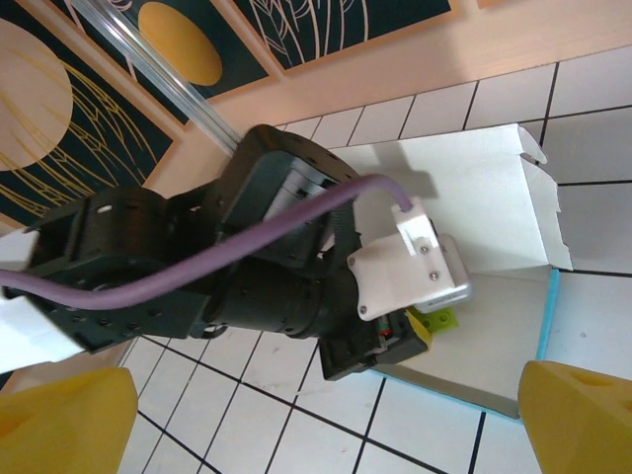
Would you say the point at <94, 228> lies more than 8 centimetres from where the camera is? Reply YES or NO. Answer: YES.
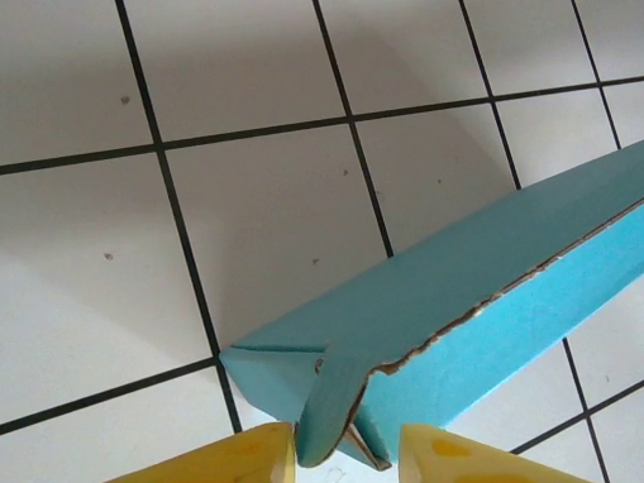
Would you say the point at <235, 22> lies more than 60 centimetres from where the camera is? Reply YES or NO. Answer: NO.
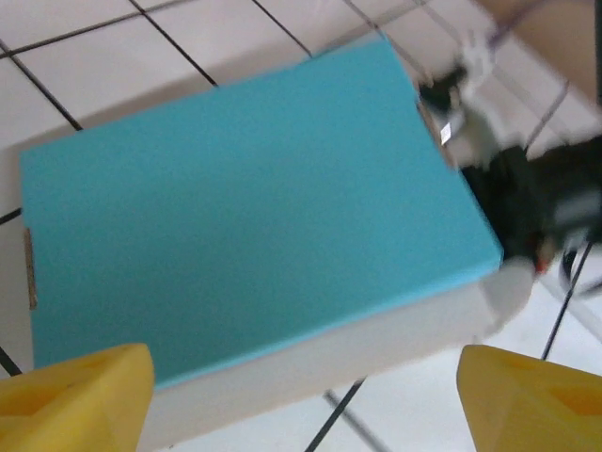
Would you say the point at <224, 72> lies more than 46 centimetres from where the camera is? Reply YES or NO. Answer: NO.
